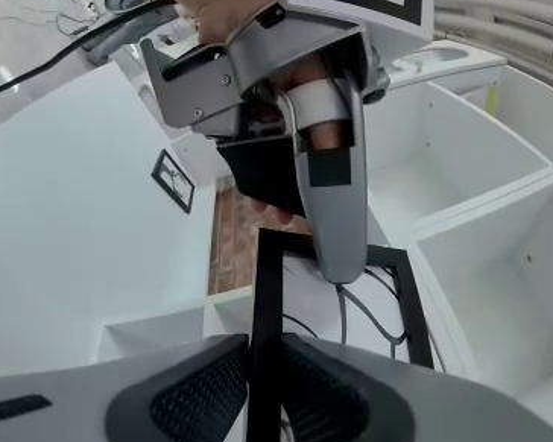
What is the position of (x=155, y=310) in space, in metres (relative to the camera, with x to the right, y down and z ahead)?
(-0.189, 0.142, 0.323)

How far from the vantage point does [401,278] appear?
0.475 feet

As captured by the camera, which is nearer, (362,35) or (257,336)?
(362,35)

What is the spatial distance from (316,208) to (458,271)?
0.392m

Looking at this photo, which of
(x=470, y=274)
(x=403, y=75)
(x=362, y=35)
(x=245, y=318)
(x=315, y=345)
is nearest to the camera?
(x=362, y=35)

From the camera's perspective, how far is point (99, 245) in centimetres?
40.2

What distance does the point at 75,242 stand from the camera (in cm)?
35.0

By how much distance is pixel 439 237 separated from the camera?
0.259 meters

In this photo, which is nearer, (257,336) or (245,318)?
(257,336)

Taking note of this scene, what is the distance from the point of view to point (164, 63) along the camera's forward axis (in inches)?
4.16

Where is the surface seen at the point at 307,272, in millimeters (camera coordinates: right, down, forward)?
(19, 31, 137)

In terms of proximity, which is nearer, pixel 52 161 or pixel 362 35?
pixel 362 35

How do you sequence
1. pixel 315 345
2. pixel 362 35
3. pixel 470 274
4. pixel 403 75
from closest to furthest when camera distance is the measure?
pixel 362 35
pixel 315 345
pixel 470 274
pixel 403 75

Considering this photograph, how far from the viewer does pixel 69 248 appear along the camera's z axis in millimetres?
334

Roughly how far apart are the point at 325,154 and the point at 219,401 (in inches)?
4.71

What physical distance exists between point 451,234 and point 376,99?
21.9 centimetres

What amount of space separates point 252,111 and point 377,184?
60.9 cm

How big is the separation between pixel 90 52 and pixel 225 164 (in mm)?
1942

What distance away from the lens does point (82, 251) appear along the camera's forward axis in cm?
36.0

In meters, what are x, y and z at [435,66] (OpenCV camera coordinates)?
(0.438, -0.420, 0.490)

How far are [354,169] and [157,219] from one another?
2.066ft

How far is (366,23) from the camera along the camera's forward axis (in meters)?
0.070

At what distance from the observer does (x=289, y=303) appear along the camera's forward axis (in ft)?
0.415
